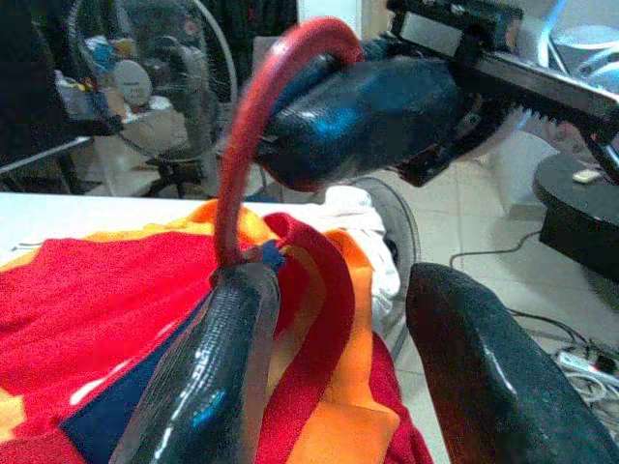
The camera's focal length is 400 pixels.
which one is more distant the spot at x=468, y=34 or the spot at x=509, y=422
The spot at x=468, y=34.
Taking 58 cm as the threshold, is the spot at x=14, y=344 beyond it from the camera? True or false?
False.
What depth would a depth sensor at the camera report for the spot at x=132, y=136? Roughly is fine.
103 cm.
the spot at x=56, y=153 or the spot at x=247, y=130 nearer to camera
The spot at x=247, y=130.
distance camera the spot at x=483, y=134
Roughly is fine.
15 cm.
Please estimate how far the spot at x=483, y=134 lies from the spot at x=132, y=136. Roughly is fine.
106 cm.
